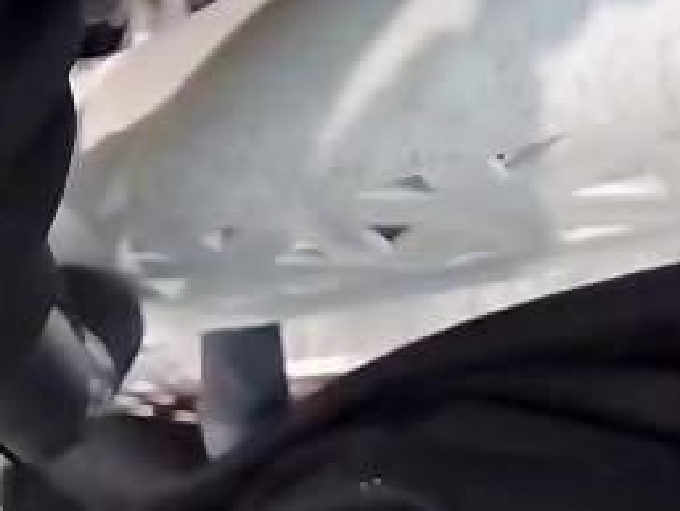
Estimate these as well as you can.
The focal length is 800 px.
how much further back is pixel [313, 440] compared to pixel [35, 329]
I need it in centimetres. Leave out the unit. 2.8
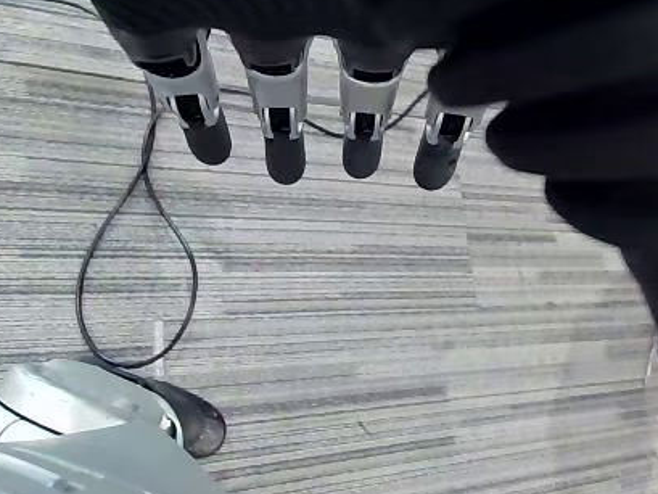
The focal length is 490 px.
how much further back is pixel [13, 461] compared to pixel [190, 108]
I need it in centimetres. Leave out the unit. 3.8
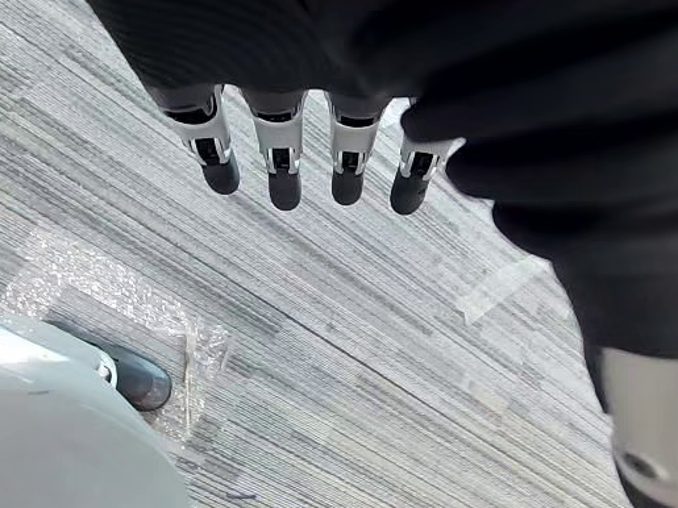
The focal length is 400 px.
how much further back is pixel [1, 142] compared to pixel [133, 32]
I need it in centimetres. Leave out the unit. 44.3
